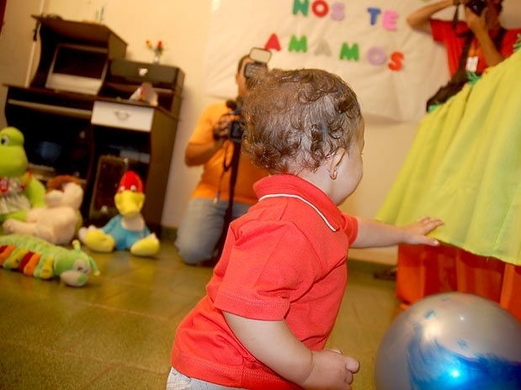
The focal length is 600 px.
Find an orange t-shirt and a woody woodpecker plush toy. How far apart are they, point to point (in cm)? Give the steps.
Orange t-shirt: at (220, 160), depth ~ 273.9 cm
Woody woodpecker plush toy: at (124, 223), depth ~ 258.2 cm
Gap in the image plane ~ 49.0 cm
Depth gap = 273.9 - 258.2 = 15.7 cm
Total distance = sqrt(gap in the image plane**2 + depth gap**2) = sqrt(49.0**2 + 15.7**2) = 51.5 cm
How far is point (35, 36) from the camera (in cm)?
299.8
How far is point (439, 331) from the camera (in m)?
1.383
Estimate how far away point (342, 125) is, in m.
1.348
